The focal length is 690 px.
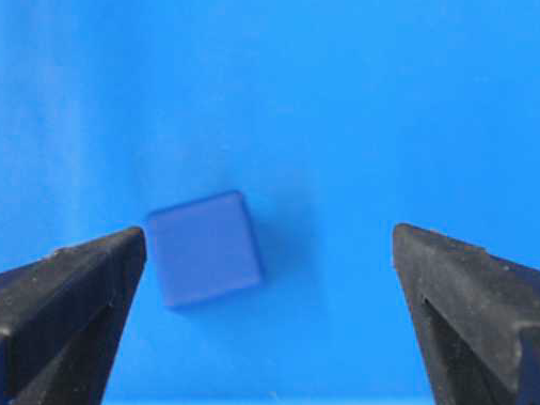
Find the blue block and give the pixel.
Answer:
(203, 248)

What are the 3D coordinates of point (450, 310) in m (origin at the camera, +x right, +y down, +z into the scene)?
(0.030, 0.018, 0.115)

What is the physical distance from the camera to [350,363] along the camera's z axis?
31.6 cm

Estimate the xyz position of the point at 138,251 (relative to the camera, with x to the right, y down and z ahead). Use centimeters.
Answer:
(-2.9, 1.1, 15.4)

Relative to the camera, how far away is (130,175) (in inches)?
12.82

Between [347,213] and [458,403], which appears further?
[347,213]

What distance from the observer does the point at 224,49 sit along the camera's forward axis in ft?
1.109

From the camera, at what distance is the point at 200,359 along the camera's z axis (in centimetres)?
31.3

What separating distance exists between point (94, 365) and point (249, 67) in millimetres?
231

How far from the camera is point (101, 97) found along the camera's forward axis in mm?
331

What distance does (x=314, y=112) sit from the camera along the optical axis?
33.5cm

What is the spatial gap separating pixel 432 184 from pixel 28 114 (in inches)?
7.66

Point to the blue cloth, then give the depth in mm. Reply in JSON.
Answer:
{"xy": [363, 75], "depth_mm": 338}

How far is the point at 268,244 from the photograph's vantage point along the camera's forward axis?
1.064 feet

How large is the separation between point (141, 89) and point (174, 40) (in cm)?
2.9

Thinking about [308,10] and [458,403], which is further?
[308,10]

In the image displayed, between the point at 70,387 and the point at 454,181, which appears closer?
the point at 70,387

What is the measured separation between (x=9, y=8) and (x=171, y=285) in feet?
0.526

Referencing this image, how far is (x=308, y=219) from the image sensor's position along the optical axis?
32.7 centimetres
